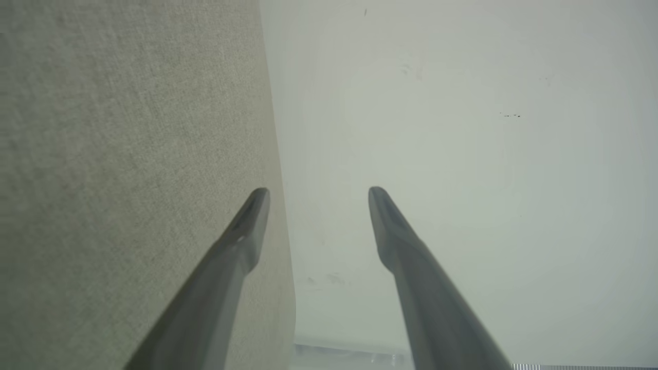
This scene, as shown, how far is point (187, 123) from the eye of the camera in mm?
176

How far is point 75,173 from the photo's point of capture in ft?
0.359

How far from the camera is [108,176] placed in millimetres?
124

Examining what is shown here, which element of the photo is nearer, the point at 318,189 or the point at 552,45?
the point at 552,45

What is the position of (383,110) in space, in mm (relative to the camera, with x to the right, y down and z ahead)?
(132, -155, 583)

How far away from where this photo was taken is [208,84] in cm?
19.9

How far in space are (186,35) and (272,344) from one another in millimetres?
418

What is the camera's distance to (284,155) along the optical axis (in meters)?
0.667

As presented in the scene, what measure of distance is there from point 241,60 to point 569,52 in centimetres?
63.4

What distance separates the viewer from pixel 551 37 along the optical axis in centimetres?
46.9

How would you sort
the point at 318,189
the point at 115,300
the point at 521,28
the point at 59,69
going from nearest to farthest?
the point at 59,69 → the point at 115,300 → the point at 521,28 → the point at 318,189

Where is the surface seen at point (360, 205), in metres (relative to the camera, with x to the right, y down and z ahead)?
(0.098, 0.085, 0.737)

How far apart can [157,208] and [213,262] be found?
11.3cm

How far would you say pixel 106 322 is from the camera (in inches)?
5.04

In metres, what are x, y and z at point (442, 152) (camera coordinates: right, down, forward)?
(0.289, -0.061, 0.624)

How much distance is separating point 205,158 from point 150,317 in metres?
0.115

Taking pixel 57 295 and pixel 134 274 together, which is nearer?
pixel 57 295

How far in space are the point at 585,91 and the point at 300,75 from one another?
61.9 centimetres

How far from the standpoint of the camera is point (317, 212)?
2.518 feet

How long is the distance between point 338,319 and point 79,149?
1167mm

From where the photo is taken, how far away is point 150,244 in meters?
0.152

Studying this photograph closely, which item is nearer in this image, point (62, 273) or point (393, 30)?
point (62, 273)

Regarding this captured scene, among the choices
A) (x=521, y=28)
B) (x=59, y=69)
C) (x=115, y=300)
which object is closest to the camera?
(x=59, y=69)
